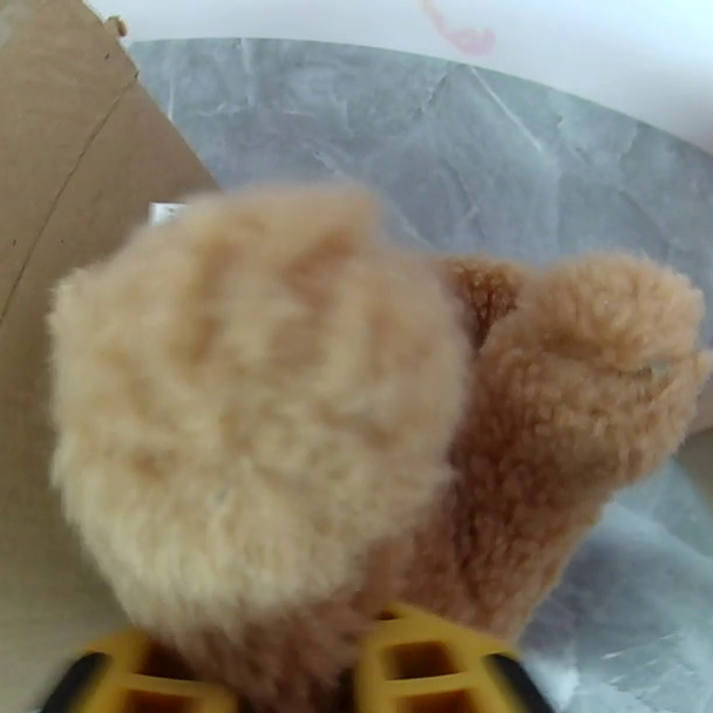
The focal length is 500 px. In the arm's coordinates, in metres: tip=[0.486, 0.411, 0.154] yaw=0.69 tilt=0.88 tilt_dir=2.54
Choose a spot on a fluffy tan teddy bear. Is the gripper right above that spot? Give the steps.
Fluffy tan teddy bear: at (282, 435)
Where the gripper would land: (303, 602)
Offset right in the picture ≈ 0.007 m (measured in the arm's xy plane; from this camera angle, the point appears left of the landing spot)
Offset up in the picture ≈ 0.028 m
Picture right, in the arm's axes = (cos(yaw), sin(yaw)) = (cos(0.69), sin(0.69)) = (0.771, 0.637)
Picture up, in the arm's axes = (-sin(yaw), cos(yaw)) = (-0.637, 0.771)
Move = offset right · picture right + offset up · picture up = 0.007 · (0.771, 0.637) + 0.028 · (-0.637, 0.771) = (-0.012, 0.026) m
Target = tip + move = (0.486, 0.411) + (-0.012, 0.026) = (0.474, 0.437) m
Distance to move = √((-0.012)² + 0.026²) = 0.029 m
Lined up (within 0.02 m)? 0.029 ≥ 0.02, so no
